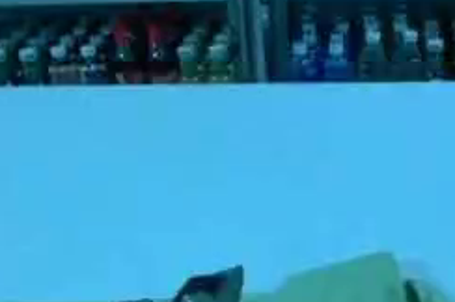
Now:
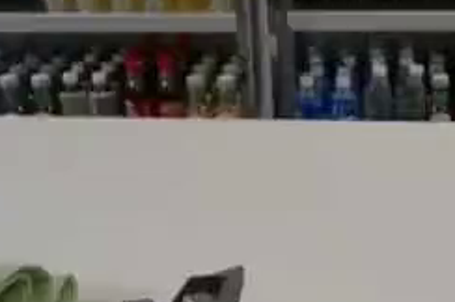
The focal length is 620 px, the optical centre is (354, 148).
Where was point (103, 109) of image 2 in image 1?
[93, 81]
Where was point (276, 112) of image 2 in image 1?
[270, 82]
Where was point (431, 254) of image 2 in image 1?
[430, 218]
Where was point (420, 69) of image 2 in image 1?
[414, 35]
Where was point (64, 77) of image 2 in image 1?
[52, 51]
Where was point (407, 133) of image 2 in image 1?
[405, 97]
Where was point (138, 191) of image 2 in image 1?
[129, 162]
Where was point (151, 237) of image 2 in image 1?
[143, 208]
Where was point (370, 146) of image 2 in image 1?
[365, 111]
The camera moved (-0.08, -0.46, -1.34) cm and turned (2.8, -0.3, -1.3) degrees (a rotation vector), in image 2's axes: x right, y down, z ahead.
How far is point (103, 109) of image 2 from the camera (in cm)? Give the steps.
Match in image 1: (93, 81)
Lens distortion: small
Without the rotation = (93, 81) rotated by (-2.8, 0.3, 1.3) degrees = (99, 106)
Shift in x = 99 - 103 = -4 px, too small to triangulate
Depth by eye: about 142.0 cm
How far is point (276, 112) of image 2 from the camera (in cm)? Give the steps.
Match in image 1: (270, 82)
Lens distortion: small
Without the rotation = (270, 82) rotated by (-2.8, 0.3, 1.3) degrees = (275, 111)
Shift in x = 275 - 276 = -1 px, too small to triangulate
Depth by eye: about 138.2 cm
